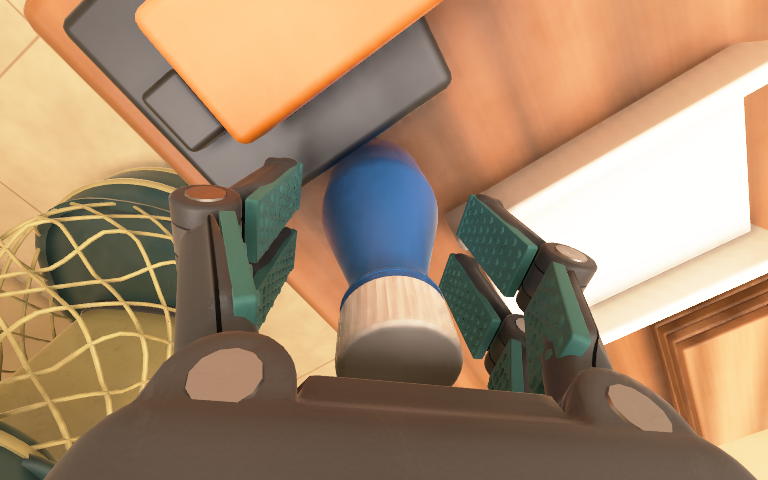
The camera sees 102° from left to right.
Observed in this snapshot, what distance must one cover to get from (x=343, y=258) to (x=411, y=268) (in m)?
0.026

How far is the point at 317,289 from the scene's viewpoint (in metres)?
0.213

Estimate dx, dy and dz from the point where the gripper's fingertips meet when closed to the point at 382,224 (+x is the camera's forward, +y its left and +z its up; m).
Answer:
(-0.032, -0.001, 0.007)

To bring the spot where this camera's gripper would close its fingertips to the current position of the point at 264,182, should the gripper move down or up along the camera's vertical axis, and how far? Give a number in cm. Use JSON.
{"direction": "up", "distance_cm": 1.9}

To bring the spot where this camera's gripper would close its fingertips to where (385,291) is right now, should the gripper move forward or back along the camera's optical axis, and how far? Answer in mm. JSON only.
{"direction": "back", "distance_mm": 60}

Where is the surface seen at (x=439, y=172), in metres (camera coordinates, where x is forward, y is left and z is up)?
(0.180, -0.032, 0.039)

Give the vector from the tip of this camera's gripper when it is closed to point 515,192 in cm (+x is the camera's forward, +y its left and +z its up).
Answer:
(3.6, -7.2, 2.7)

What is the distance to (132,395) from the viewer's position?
69.3 cm

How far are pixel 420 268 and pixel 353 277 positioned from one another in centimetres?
2.0

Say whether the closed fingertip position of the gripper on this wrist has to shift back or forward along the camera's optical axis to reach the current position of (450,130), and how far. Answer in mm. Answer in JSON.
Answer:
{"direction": "forward", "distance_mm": 41}

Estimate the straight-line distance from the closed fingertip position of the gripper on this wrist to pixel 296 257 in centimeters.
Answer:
9.0

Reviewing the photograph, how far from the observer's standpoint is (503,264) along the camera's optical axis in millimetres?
105

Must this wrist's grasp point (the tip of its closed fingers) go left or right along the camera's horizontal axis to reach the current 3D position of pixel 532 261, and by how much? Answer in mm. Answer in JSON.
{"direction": "right", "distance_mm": 51}

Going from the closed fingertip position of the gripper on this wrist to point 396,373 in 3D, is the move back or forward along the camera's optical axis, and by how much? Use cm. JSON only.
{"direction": "back", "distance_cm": 6.2}

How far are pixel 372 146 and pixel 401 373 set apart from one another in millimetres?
110

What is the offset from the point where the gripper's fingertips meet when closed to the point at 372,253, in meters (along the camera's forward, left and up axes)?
(-0.040, 0.001, -0.002)

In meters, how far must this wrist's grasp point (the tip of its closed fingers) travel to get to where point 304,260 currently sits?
0.089

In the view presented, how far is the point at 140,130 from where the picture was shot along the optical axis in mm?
161

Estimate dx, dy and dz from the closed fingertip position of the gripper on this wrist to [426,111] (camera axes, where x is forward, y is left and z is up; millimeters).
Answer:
(35, -24, 70)

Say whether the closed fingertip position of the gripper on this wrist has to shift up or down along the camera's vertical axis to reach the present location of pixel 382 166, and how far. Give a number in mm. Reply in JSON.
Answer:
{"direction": "up", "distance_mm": 31}
